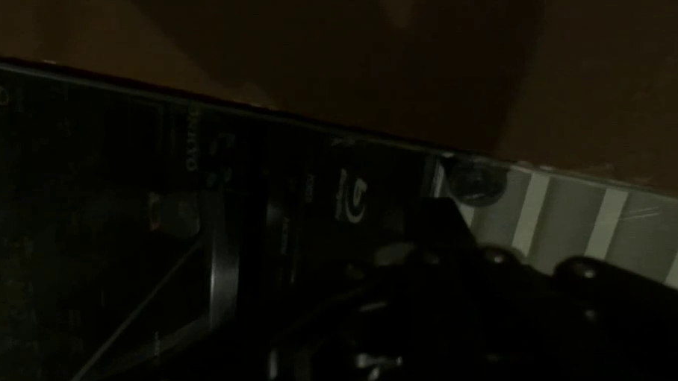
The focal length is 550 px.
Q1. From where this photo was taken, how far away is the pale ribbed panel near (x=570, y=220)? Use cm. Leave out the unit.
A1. 28.4

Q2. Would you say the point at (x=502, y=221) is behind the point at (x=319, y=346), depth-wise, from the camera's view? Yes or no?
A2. Yes.

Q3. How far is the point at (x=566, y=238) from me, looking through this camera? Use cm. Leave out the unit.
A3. 28.7

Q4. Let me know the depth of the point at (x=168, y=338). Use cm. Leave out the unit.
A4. 28.2

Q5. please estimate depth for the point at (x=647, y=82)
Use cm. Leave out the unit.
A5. 13.3

